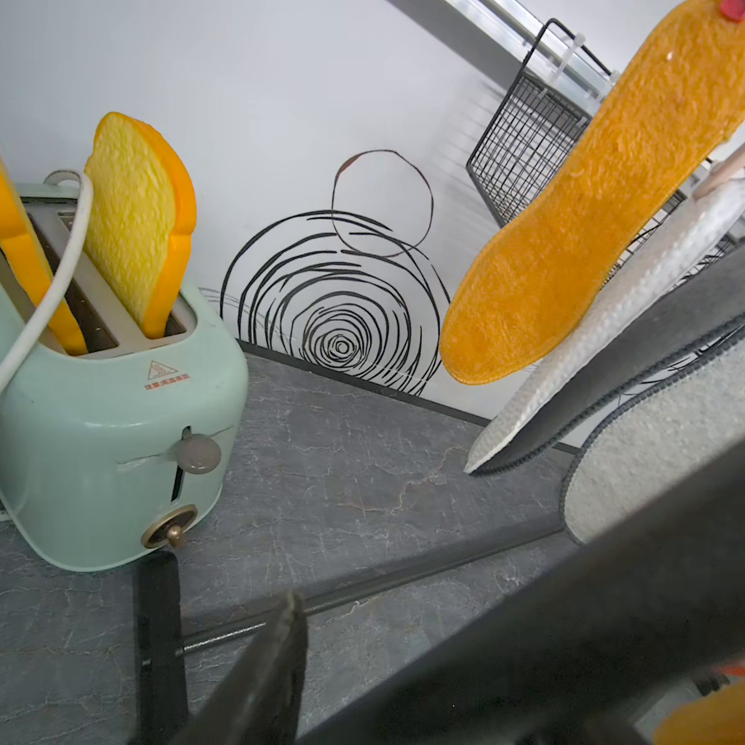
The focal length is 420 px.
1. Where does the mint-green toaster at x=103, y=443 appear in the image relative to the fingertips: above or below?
Above.
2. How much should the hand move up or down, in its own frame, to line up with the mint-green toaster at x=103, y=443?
0.039 meters down.
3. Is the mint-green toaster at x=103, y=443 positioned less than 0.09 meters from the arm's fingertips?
No.
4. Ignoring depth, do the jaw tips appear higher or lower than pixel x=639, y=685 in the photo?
Higher.
